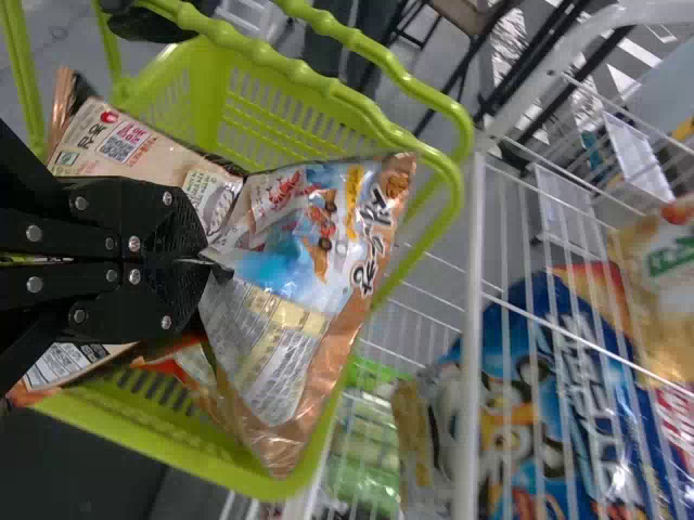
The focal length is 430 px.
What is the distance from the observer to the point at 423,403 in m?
0.49

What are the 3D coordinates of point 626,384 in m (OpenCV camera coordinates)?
(0.237, 0.110, 0.365)

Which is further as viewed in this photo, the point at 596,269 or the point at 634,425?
the point at 596,269

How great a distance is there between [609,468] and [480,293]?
18.5cm

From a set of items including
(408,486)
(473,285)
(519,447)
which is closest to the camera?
(473,285)

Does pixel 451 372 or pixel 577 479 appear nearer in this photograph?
pixel 577 479

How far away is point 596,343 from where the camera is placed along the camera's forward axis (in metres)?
0.39

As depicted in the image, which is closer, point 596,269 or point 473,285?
point 473,285

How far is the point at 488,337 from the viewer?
0.47 metres

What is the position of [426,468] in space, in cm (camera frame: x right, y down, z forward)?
(8.1, 22.8, 45.8)

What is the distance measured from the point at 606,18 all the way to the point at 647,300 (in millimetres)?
239

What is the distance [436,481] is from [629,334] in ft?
0.78

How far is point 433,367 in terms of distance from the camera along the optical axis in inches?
20.55

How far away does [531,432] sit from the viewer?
15.44 inches

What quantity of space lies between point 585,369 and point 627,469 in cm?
8.3

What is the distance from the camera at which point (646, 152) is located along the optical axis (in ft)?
6.16

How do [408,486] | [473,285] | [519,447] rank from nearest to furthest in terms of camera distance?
[473,285] < [519,447] < [408,486]

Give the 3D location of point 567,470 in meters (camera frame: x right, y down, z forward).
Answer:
(0.178, 0.177, 0.349)

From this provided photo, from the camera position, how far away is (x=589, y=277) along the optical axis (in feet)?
1.42

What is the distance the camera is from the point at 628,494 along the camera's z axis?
0.33m

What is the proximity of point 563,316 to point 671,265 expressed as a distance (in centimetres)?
10.0

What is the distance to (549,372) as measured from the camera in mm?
407

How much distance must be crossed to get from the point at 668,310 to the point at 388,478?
0.52 meters
